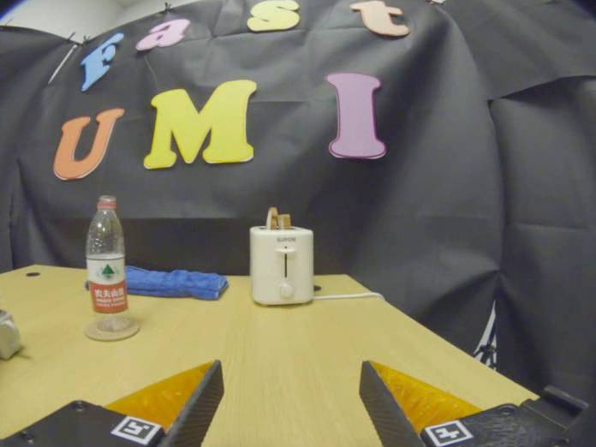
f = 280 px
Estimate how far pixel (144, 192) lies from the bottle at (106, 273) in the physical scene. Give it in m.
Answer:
Roughly 0.484 metres in a straight line.
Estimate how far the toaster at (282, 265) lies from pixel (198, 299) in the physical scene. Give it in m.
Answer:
Roughly 0.216 metres in a straight line.
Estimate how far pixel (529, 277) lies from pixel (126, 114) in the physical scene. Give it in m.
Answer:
Roughly 1.352 metres in a straight line.
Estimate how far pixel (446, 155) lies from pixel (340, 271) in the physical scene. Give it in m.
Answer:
Roughly 0.482 metres in a straight line.
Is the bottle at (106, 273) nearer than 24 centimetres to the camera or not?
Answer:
Nope
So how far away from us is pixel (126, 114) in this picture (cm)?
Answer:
Close to 75.6 centimetres.
